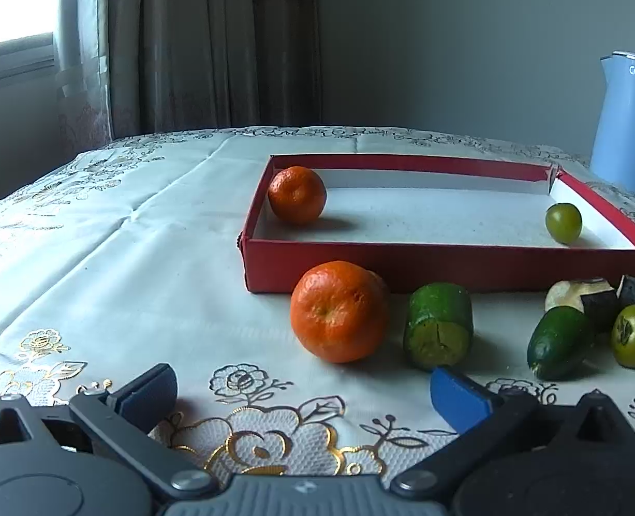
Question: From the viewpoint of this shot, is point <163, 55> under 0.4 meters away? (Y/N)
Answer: N

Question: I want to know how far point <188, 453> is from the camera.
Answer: Roughly 0.126 meters

